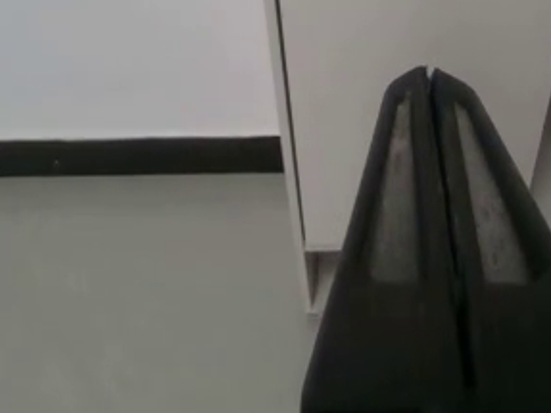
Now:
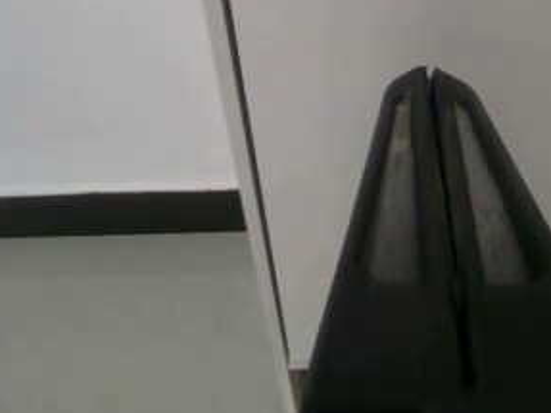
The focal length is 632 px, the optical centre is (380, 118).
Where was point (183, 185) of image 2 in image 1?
[220, 132]
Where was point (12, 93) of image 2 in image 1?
[93, 55]
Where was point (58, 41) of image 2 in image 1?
[132, 14]
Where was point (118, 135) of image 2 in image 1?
[172, 90]
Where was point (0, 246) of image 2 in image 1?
[72, 182]
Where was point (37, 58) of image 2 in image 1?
[115, 27]
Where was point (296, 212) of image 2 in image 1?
[322, 117]
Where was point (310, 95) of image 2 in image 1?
[334, 35]
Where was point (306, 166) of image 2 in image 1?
[330, 84]
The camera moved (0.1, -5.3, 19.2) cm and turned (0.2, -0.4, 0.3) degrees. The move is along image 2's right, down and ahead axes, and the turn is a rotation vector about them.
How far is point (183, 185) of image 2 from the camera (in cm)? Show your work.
Same point in image 1: (220, 132)
Lens distortion: small
With the camera's turn undone = (220, 132) rotated by (-0.2, 0.4, -0.3) degrees = (225, 135)
Disparity in y = 135 - 185 = -50 px
Pixels from centre = 135 - 118 = 17 px
Depth = (focal length * move down - pixels from centre * move ahead) / disparity = (632 * (-5.3) - 17 * 19.2) / (-50) = (-3349.6 - 326.4) / (-50) = -3676 / (-50) = 73.5 cm
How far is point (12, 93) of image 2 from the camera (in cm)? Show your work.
Same point in image 1: (93, 55)
Lens distortion: small
With the camera's turn undone = (93, 55) rotated by (-0.2, 0.4, -0.3) degrees = (98, 59)
Disparity in x = 98 - 12 = 86 px
Pixels from centre = 98 - 380 = -282 px
Depth = (focal length * move right - pixels from centre * move ahead) / disparity = (632 * 0.1 - (-282) * 19.2) / 86 = (63.2 - (-5414.4)) / 86 = 5477.6 / 86 = 63.7 cm
